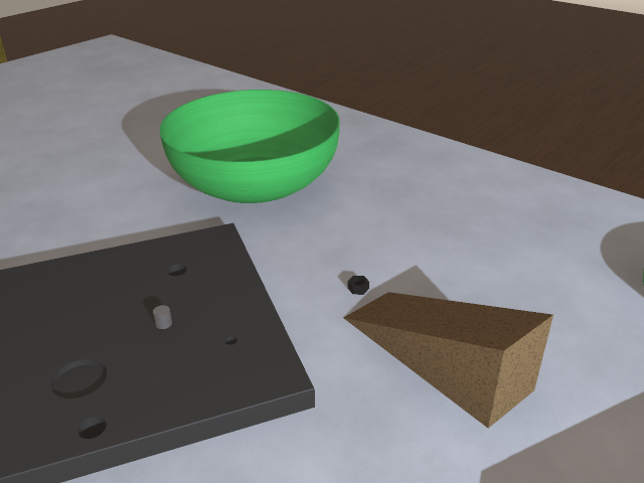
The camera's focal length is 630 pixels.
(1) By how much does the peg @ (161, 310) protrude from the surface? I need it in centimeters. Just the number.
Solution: 1
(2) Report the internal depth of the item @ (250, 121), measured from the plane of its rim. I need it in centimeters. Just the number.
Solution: 5
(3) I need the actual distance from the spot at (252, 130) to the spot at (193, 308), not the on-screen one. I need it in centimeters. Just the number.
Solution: 25
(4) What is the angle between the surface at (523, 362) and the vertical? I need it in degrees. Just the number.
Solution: 0
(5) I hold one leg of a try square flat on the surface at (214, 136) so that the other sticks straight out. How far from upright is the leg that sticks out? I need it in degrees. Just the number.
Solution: 53
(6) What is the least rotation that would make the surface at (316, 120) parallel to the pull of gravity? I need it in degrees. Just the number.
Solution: 14
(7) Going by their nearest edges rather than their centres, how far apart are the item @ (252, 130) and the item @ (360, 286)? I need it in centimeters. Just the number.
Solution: 10
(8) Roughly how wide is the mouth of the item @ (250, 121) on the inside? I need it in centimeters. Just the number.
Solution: 15
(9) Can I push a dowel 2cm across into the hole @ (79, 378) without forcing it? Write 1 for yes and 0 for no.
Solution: 1
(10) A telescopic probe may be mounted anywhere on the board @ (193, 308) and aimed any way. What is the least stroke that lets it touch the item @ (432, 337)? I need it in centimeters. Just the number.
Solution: 4
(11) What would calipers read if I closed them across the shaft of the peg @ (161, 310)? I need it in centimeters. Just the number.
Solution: 1
